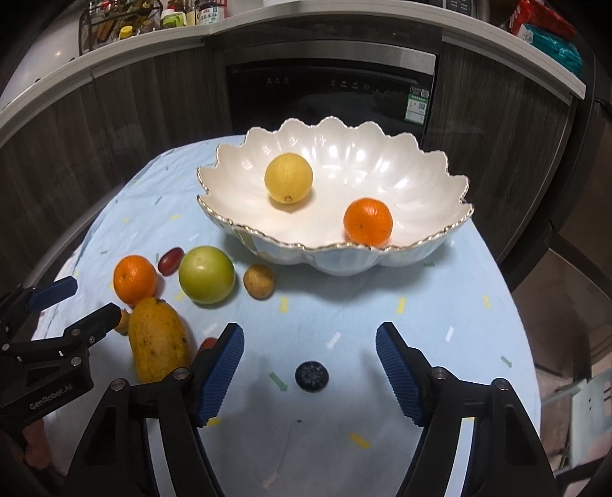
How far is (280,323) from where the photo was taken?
0.174 m

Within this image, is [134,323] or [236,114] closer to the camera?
[134,323]

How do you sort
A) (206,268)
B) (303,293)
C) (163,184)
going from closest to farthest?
1. (206,268)
2. (303,293)
3. (163,184)

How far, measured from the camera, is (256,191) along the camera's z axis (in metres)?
0.269

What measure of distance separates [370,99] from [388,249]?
0.465 meters

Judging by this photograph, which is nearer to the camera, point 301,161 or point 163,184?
point 301,161

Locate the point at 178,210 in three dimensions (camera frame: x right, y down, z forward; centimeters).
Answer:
(-17.1, -6.9, 26.7)

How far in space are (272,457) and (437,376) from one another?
11.3 cm

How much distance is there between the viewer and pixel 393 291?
7.51 inches

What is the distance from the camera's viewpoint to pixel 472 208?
0.155 m

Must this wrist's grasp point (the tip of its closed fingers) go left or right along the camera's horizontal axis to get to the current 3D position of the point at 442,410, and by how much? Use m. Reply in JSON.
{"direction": "right", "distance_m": 0.040}

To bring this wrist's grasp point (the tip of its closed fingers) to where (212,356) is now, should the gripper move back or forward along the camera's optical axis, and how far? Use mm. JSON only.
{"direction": "back", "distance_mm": 45}

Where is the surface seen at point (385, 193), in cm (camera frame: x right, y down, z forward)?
(9.6, -8.9, 27.9)

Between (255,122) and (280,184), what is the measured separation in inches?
21.25

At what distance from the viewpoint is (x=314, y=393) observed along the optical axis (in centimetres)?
13.9

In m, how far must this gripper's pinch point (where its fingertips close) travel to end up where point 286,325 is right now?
0.048

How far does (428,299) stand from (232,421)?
0.591 feet

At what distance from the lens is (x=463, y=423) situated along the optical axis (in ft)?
0.367

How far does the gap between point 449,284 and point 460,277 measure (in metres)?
0.018

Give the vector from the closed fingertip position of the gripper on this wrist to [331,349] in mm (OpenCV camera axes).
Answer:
(14, 25, 31)

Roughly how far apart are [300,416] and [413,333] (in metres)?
0.104

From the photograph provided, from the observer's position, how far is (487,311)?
170mm

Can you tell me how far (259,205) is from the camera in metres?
0.257

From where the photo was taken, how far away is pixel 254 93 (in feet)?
1.755

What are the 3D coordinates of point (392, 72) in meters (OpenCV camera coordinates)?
(0.174, -0.402, 0.351)

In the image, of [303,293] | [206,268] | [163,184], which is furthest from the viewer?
[163,184]
